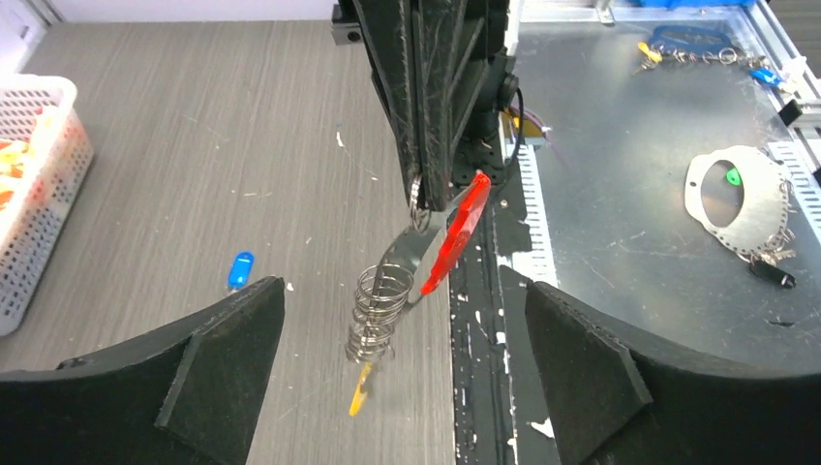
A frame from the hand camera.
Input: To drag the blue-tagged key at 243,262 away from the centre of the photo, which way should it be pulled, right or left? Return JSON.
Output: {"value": "left"}
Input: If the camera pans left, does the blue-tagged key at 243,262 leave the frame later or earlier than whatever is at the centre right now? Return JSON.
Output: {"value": "later"}
